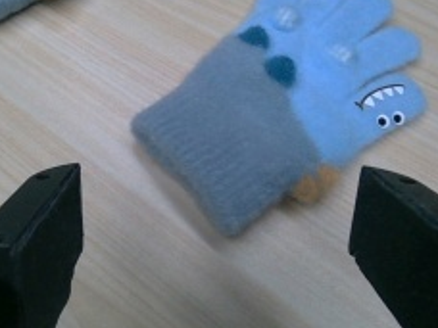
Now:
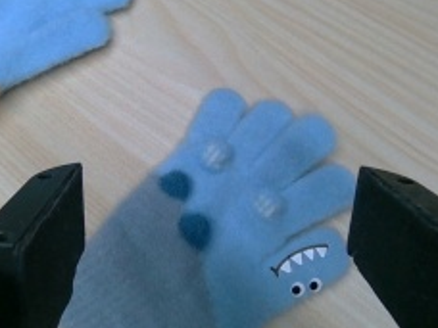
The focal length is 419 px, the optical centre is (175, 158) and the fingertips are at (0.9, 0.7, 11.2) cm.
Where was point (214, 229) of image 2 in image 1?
[297, 71]
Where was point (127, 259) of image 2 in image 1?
[220, 96]
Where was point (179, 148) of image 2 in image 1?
[250, 15]
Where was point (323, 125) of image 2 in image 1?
out of view
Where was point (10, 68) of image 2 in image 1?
out of view
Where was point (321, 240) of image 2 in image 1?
[397, 81]
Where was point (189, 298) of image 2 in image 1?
[284, 126]
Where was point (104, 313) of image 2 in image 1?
[207, 135]
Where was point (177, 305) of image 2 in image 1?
[274, 132]
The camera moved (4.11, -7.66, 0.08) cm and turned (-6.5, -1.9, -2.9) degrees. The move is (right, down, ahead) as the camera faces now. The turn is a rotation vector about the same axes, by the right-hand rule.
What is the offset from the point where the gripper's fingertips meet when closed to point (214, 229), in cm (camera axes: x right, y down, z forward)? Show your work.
Same point in image 1: (297, 71)
Lens distortion: small
Without the rotation = (297, 71) rotated by (6.5, 1.9, 2.9) degrees = (322, 26)
Shift in y = 26 − 229 = -203 px
Pixels from centre = 26 − 158 = -132 px
Depth = (focal length × move down − pixels from centre × move ahead) / shift = (419 × (-7.66) − (-132) × 0.08) / (-203) = (-3209.54 − (-10.56)) / (-203) = -3198.98 / (-203) = 15.8 cm
Right of the camera = (x − centre x) × depth / focal length = (214 − 175) × 15.8 / 419 = 1.5 cm
Down from the camera = (y − centre y) × depth / focal length = (229 − 158) × 15.8 / 419 = 2.7 cm
From the fingertips = (right, down, depth) − fingertips = (1.5, 2.7, 15.8) − (0.9, 0.7, 11.2) = (0.6, 2.0, 4.6) cm
Would closing now pinch that exact spot? no
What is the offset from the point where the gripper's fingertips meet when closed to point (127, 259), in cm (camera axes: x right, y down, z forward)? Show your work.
Same point in image 1: (220, 96)
Lens distortion: small
Without the rotation = (220, 96) rotated by (6.5, 1.9, 2.9) degrees = (240, 49)
Shift in y = 49 − 259 = -210 px
Pixels from centre = 49 − 158 = -109 px
Depth = (focal length × move down − pixels from centre × move ahead) / shift = (419 × (-7.66) − (-109) × 0.08) / (-210) = (-3209.54 − (-8.72)) / (-210) = -3200.82 / (-210) = 15.2 cm
Right of the camera = (x − centre x) × depth / focal length = (127 − 175) × 15.2 / 419 = -1.7 cm
Down from the camera = (y − centre y) × depth / focal length = (259 − 158) × 15.2 / 419 = 3.7 cm
From the fingertips = (right, down, depth) − fingertips = (-1.7, 3.7, 15.2) − (0.9, 0.7, 11.2) = (-2.6, 3.0, 4.0) cm
Would closing now pinch that exact spot? no
